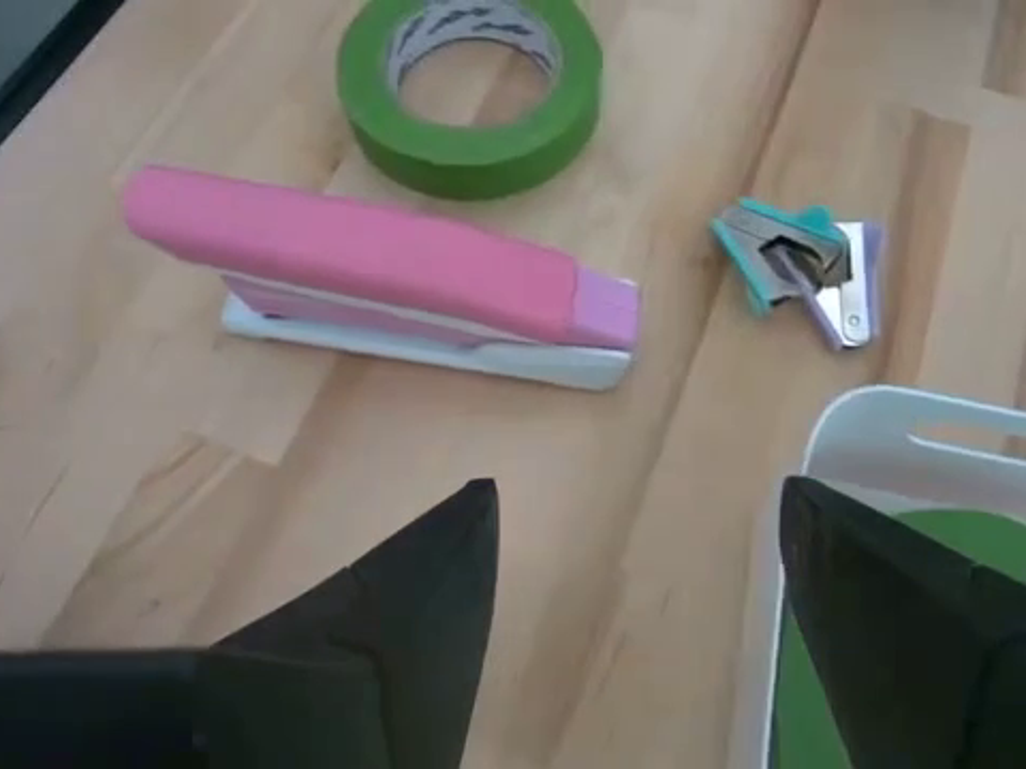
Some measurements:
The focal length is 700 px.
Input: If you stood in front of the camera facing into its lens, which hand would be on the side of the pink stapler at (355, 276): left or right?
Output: right
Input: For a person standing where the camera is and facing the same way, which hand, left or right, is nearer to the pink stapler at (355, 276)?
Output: left
